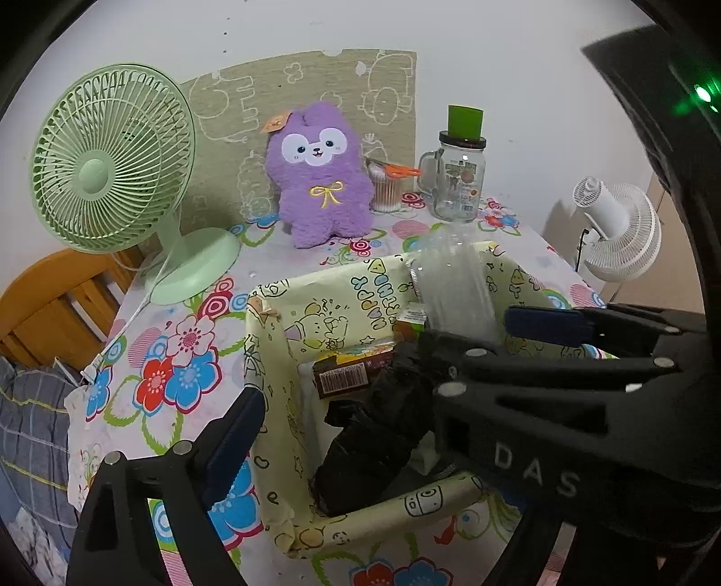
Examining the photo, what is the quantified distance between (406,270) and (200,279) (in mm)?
287

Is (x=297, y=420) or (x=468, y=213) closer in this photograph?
(x=297, y=420)

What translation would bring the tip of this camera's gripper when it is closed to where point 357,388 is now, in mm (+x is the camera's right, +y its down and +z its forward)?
(-4, 13, 47)

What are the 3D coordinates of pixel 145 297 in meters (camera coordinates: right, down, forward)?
(-0.312, -0.025, 0.306)

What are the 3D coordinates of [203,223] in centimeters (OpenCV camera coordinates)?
(-29.4, -16.7, 42.6)

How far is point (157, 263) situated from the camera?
0.34m

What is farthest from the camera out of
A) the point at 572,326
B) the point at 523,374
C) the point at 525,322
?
the point at 525,322

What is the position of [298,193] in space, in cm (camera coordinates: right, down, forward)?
(-8.6, -16.0, 33.2)

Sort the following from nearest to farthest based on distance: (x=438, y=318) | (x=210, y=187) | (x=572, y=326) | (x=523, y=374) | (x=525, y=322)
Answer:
(x=523, y=374)
(x=572, y=326)
(x=525, y=322)
(x=438, y=318)
(x=210, y=187)

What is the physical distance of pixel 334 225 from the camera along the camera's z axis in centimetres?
36.1

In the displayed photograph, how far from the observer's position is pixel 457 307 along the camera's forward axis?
0.16 m

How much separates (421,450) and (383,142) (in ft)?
1.53

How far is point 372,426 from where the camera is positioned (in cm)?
13.9

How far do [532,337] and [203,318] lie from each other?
330mm

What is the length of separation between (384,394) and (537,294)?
0.12 meters

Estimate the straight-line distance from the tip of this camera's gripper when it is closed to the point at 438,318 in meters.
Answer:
0.06

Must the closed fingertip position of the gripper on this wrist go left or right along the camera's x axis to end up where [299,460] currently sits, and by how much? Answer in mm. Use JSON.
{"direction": "left", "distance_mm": 36}

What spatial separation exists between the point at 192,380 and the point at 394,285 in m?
0.22

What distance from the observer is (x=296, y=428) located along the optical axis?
0.16m

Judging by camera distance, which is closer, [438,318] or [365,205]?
[438,318]

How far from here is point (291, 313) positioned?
19.2 cm

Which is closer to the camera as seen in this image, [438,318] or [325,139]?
[438,318]

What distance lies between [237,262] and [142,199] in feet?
0.60

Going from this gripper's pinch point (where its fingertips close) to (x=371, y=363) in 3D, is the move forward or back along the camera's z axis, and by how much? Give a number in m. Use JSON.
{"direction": "forward", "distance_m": 0.051}

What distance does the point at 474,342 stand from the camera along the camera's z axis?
0.328 feet

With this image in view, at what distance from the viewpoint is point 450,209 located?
1.296ft

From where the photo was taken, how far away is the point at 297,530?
8.2 centimetres
